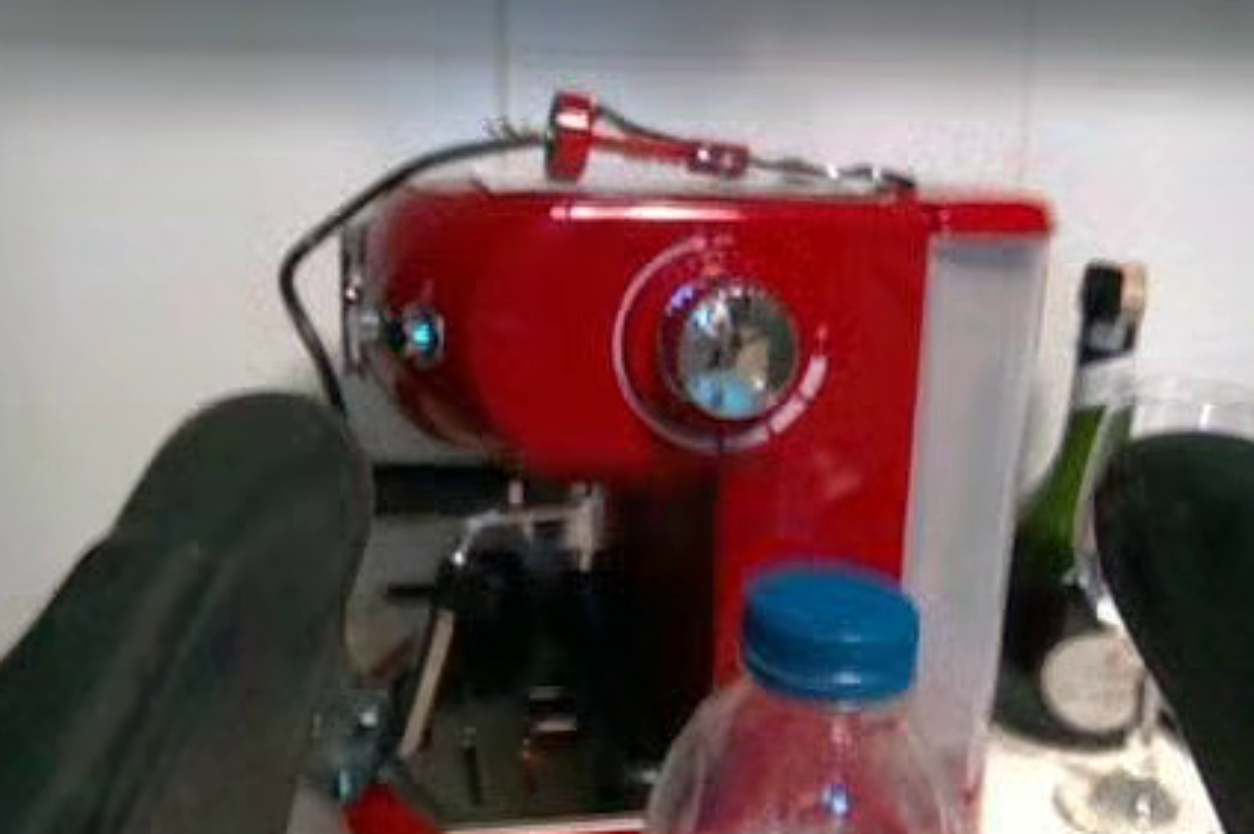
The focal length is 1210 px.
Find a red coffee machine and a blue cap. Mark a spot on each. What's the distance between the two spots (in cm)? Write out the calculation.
Red coffee machine: at (731, 365), depth ≈ 38.6 cm
Blue cap: at (832, 631), depth ≈ 19.0 cm
Gap in the image plane ≈ 4.1 cm
Depth gap = 38.6 − 19.0 = 19.6 cm
Total distance = √(gap in the image plane² + depth gap²) = √(4.1² + 19.6²) = 20.0 cm
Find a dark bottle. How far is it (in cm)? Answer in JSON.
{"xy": [1069, 669], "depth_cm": 55.8}
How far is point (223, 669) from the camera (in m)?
0.069
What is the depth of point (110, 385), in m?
0.572
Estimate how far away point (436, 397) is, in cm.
39.8
